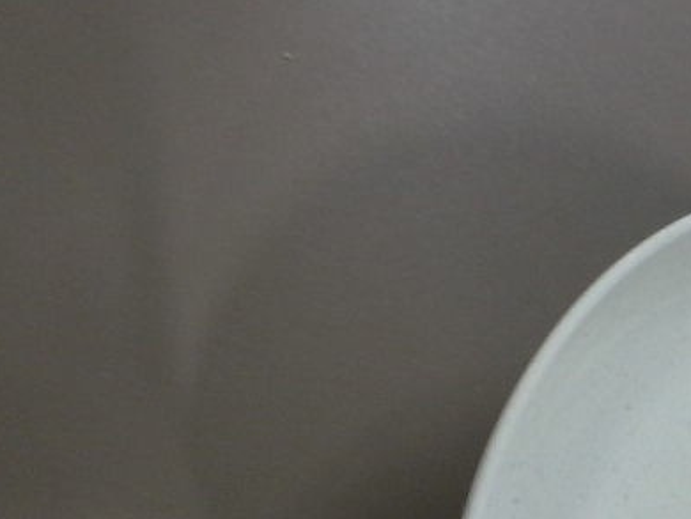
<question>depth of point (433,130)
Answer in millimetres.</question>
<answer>It's about 227 millimetres away.</answer>
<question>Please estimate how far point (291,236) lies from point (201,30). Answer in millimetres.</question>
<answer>59 millimetres or so.</answer>
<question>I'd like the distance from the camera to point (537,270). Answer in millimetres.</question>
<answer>Roughly 229 millimetres.</answer>
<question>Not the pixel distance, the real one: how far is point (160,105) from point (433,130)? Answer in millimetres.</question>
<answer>Estimated: 73 millimetres.</answer>
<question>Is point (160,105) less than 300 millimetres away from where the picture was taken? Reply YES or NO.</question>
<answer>YES</answer>
